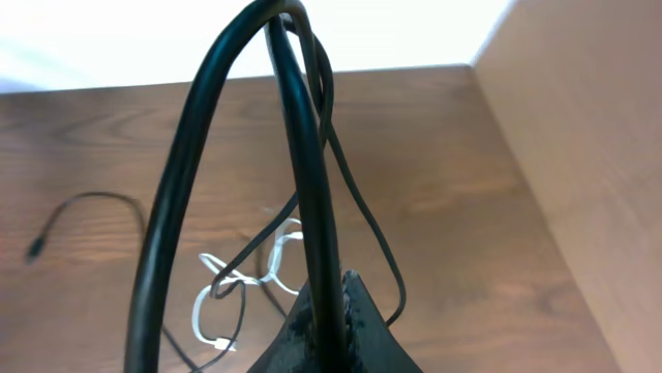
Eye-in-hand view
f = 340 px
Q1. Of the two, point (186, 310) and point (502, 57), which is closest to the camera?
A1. point (186, 310)

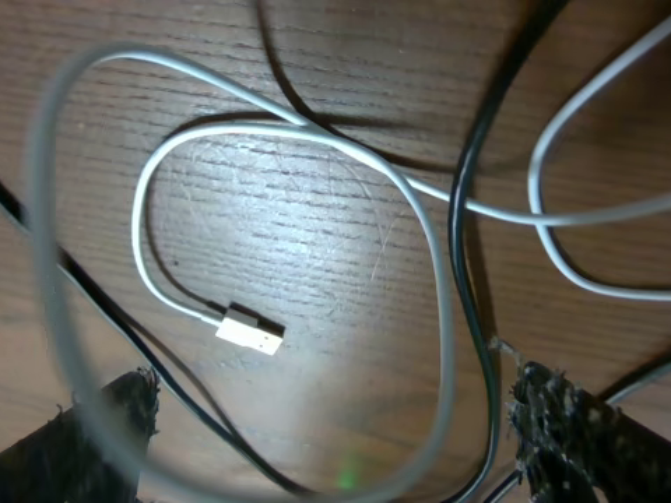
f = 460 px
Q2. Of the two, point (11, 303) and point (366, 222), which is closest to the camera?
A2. point (366, 222)

